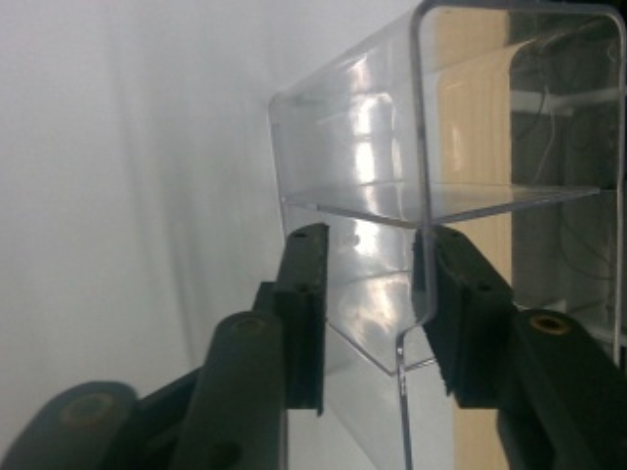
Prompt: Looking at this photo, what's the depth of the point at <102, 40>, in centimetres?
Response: The camera is 13.8 centimetres from the point at <102, 40>.

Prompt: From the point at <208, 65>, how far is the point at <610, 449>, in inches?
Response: Approximately 6.1 inches.

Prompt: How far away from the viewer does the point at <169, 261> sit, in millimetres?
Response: Looks like 156 millimetres.

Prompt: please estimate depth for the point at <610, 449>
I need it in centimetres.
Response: Somewhere near 4.7 centimetres.

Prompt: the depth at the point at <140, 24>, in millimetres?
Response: About 143 millimetres.

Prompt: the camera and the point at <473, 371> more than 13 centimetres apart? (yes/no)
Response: No

